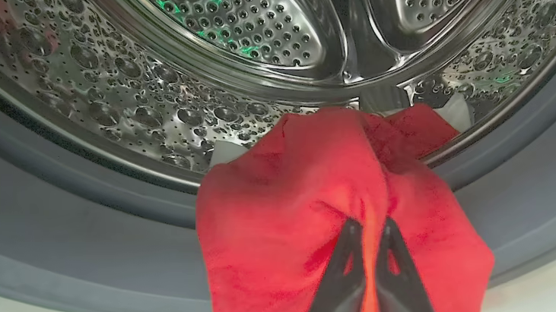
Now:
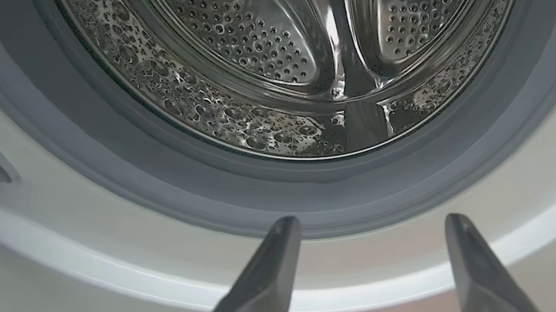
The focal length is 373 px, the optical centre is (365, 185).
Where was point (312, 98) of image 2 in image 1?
[319, 83]
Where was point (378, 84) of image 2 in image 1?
[398, 60]
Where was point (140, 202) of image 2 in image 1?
[65, 300]
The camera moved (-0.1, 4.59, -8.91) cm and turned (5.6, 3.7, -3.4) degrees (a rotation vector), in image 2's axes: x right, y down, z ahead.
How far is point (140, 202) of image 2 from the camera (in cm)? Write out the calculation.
Match in image 1: (65, 300)
Lens distortion: too large to triangulate
Depth ≈ 23.2 cm
